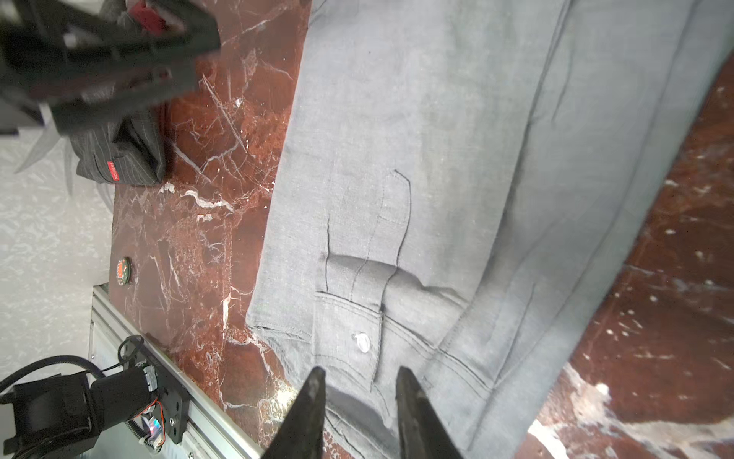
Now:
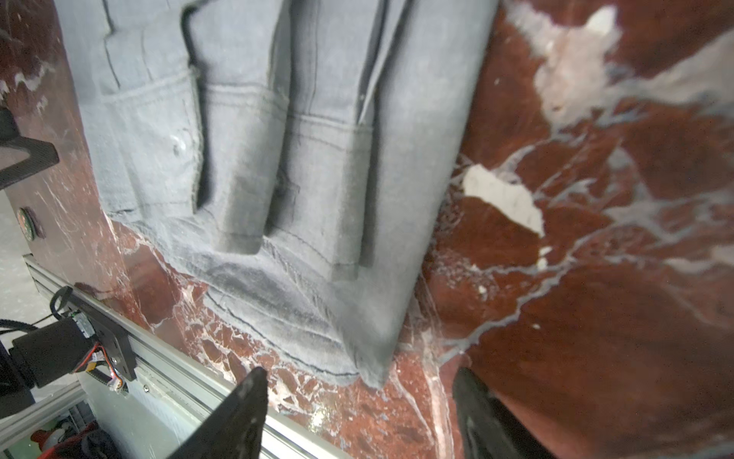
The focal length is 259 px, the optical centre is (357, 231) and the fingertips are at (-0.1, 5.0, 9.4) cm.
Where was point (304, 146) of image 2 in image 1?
[442, 368]
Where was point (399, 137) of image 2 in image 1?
[508, 395]
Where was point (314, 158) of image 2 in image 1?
[449, 378]
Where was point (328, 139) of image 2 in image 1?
[465, 378]
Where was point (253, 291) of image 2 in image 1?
[371, 429]
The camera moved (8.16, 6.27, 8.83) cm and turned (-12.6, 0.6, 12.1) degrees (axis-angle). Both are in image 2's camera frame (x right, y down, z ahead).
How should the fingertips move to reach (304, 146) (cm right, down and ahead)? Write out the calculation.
In image 1: (442, 368)
Lens distortion: small
With the camera's turn undone = (442, 368) rotated by (12.6, -0.6, -12.1) degrees = (452, 284)
Disparity in x = 452 - 304 = 148 px
Pixels from centre = 452 - 357 = 95 px
Depth = (focal length · move right - pixels from centre · move ahead) / disparity = (259 · 8.16 - 95 · 8.83) / 148 = (2113.44 - 838.85) / 148 = 1274.59 / 148 = 8.6 cm
Right of the camera ≈ -1.8 cm
Down from the camera ≈ -2.6 cm
From the fingertips = (right, down, depth) - fingertips = (-1.8, -2.6, 8.6) - (-0.1, 5.0, 9.4) = (-1.7, -7.6, -0.8) cm
Would the fingertips close on that exact spot? no
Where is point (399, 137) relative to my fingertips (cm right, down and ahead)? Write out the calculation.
In image 1: (508, 395)
Lens distortion: small, but non-square pixels can throw off triangulation
Depth by eye ≈ 7.7 cm
Right of the camera ≈ 1.3 cm
Down from the camera ≈ -2.6 cm
From the fingertips = (right, down, depth) - fingertips = (1.3, -2.6, 7.7) - (-0.1, 5.0, 9.4) = (1.4, -7.6, -1.7) cm
Would the fingertips close on that exact spot? no
